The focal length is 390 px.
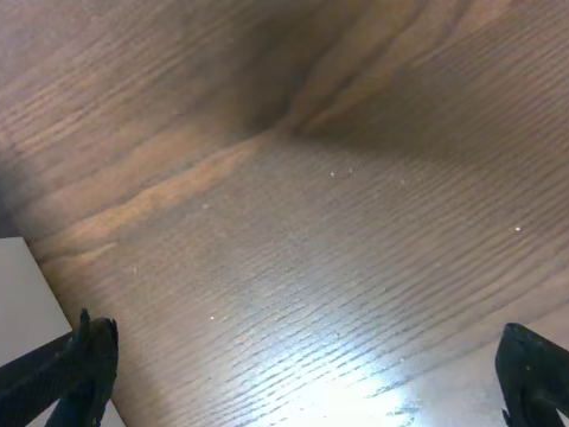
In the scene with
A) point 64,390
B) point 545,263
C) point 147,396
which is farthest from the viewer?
point 147,396

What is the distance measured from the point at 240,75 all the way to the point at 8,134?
15.8 cm

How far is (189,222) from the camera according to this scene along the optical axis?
0.244m

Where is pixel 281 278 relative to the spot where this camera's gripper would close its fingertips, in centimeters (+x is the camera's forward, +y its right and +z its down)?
(14.2, -0.7, 0.5)

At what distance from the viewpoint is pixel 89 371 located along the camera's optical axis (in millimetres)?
87

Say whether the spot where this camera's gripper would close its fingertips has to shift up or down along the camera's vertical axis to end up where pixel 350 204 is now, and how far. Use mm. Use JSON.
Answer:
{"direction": "up", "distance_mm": 40}

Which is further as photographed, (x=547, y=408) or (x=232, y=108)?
(x=232, y=108)

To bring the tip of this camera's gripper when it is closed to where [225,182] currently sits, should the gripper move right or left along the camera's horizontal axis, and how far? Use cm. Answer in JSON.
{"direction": "left", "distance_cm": 4.1}

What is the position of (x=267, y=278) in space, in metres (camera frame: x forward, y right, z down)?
(0.238, -0.010, 0.040)

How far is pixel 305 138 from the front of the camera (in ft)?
0.769

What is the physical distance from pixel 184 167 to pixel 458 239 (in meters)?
0.173

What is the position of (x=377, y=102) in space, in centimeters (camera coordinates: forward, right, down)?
(22.8, 5.6, -6.7)

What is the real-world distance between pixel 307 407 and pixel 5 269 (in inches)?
7.74

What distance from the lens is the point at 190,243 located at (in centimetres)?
24.4

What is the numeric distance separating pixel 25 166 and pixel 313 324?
0.696 ft

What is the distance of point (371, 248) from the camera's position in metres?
0.229

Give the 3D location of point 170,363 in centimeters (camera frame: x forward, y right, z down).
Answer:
(24.6, -7.2, 9.4)

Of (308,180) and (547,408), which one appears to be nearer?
(547,408)

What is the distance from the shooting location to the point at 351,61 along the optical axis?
9.07 inches

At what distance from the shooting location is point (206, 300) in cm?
24.3

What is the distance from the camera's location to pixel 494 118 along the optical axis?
219 millimetres

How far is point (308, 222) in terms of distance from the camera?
0.234 meters

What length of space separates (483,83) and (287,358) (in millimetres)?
203

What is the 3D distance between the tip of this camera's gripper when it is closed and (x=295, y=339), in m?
0.147

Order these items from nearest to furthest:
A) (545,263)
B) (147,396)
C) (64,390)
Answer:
(64,390) → (545,263) → (147,396)

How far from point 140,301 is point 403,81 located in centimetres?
21.3
